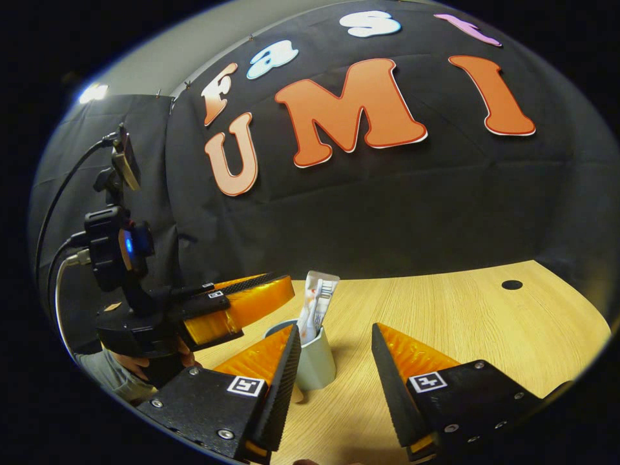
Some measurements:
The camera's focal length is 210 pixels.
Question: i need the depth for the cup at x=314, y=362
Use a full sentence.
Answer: From the viewpoint of this photo, the cup at x=314, y=362 is 0.195 m away.

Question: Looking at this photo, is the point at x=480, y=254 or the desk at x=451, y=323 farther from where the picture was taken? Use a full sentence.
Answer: When the point at x=480, y=254 and the desk at x=451, y=323 are compared by camera distance, the farther is the point at x=480, y=254.

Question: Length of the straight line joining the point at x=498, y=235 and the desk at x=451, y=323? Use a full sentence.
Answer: Taking depth into account, the point at x=498, y=235 and the desk at x=451, y=323 are 0.294 m apart.

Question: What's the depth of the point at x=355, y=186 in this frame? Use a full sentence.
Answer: Measured from the camera, the point at x=355, y=186 is 0.495 m away.

